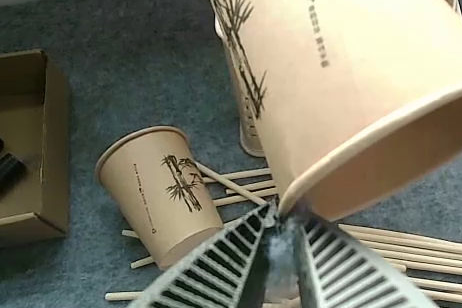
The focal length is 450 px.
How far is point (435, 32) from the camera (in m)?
0.11
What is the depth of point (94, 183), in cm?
38.7
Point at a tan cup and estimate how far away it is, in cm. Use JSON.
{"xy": [148, 172], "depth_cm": 31.7}
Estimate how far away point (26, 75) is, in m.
0.40
